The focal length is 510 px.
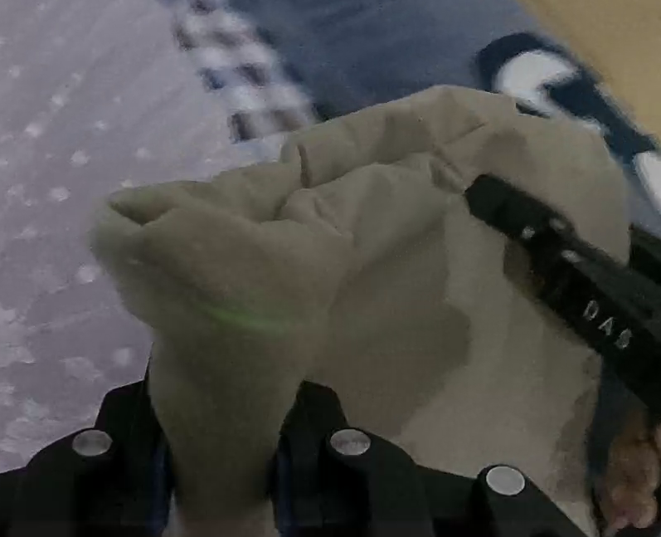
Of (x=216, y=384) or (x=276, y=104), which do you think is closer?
(x=216, y=384)

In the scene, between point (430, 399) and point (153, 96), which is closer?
point (430, 399)

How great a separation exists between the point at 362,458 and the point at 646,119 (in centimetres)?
63.5

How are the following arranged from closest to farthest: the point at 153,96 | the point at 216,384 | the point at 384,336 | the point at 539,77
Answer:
1. the point at 216,384
2. the point at 384,336
3. the point at 153,96
4. the point at 539,77

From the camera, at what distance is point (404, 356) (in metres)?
0.18

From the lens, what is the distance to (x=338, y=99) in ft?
1.35

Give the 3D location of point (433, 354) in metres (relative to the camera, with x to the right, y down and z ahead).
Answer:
(0.039, 0.032, 0.189)

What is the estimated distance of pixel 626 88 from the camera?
53.7 cm

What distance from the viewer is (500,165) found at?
0.21m

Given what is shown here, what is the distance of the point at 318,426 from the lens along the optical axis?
0.09 meters

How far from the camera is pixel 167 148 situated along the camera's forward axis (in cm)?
29.3

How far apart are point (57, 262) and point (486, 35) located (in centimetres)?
38.6

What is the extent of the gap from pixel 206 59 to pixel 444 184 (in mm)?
259

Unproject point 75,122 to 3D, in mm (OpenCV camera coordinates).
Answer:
(-141, -81, 251)

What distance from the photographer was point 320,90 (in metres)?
0.42

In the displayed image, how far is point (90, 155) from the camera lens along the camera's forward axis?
0.817 ft

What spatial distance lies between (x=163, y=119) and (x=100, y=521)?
0.926ft

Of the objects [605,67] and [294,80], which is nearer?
[294,80]

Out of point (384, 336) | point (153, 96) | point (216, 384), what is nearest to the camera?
point (216, 384)

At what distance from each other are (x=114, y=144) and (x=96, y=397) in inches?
5.77

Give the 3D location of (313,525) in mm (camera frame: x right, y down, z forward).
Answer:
(-1, 40, 73)

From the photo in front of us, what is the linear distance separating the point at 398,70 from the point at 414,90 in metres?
0.02

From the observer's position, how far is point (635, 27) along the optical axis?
1.665 feet
